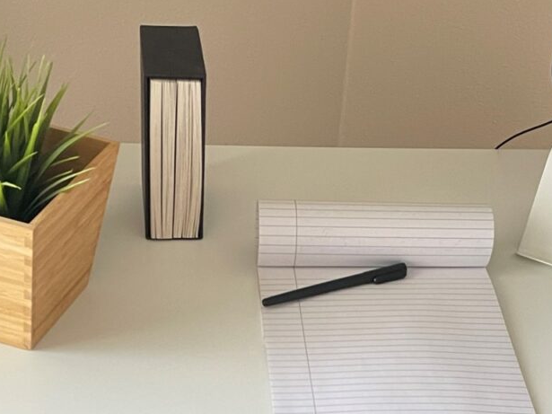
A straight line from the book with black cover at (175,67) to the lined paper at (373,233) would be 0.2 m long.
Looking through the camera, the spot at pixel (305,333) is about 1.4 m away.
The camera is separated from the book with black cover by 1.4 m.
The lined paper at (373,233) sits 1.5 m from the camera.
